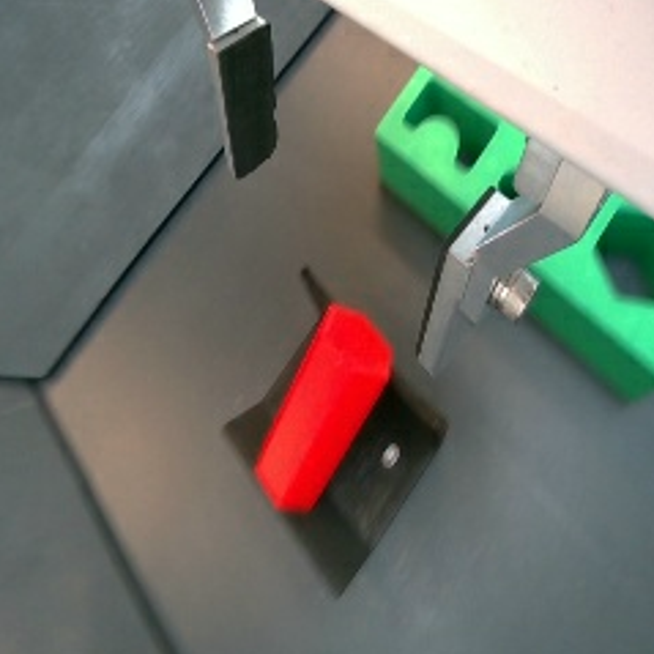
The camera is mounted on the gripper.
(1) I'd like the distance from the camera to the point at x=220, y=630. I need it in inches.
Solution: 12.4 inches
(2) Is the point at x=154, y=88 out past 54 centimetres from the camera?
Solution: nope
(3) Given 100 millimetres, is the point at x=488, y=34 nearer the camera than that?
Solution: yep
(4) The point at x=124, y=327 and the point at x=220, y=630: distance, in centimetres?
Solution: 21.6 centimetres
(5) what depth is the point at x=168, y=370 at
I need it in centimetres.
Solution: 37.3 centimetres
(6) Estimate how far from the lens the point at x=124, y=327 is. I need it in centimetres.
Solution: 39.2 centimetres
